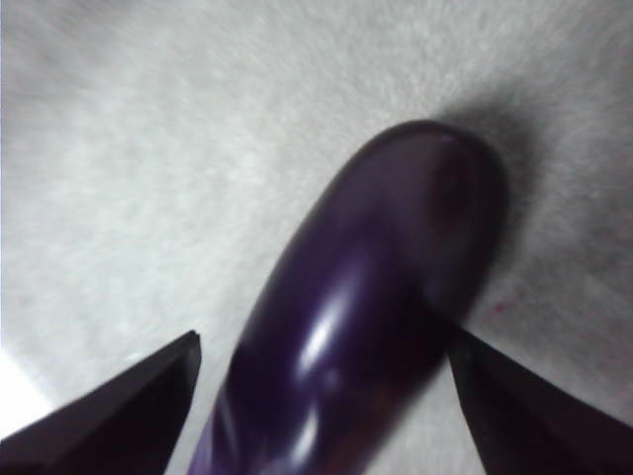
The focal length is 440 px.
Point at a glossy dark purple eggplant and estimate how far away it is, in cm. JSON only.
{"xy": [365, 317], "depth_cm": 9.7}
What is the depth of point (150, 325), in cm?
16.3
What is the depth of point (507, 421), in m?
0.090
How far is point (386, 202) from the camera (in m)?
0.099
